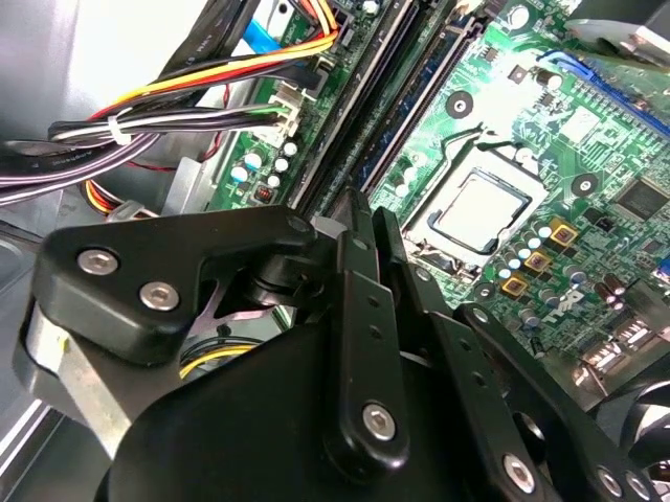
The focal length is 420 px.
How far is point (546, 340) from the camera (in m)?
0.251
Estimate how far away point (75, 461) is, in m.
0.203
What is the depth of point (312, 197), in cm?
19.9
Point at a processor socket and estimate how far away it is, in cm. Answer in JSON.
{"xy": [477, 204], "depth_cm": 20.0}
